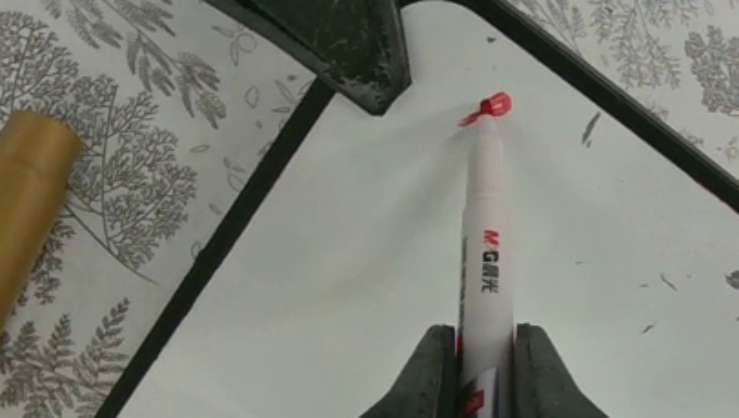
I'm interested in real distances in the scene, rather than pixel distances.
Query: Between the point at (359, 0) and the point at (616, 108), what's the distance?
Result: Roughly 63 mm in a straight line.
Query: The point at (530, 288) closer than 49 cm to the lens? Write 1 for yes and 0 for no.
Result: 1
